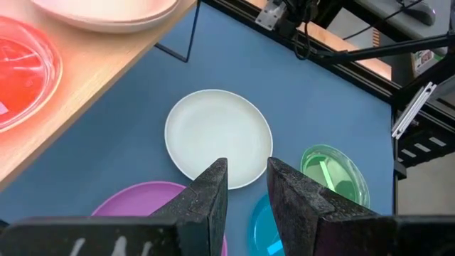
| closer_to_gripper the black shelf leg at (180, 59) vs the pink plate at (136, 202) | pink plate |
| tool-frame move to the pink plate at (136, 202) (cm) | 14 left / 15 down / 17 forward |
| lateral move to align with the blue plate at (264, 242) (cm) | 4 right |
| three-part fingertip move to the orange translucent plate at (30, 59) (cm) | 22 left / 4 up / 15 forward |
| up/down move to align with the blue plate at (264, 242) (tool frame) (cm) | 23 down |
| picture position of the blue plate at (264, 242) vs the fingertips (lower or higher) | lower |
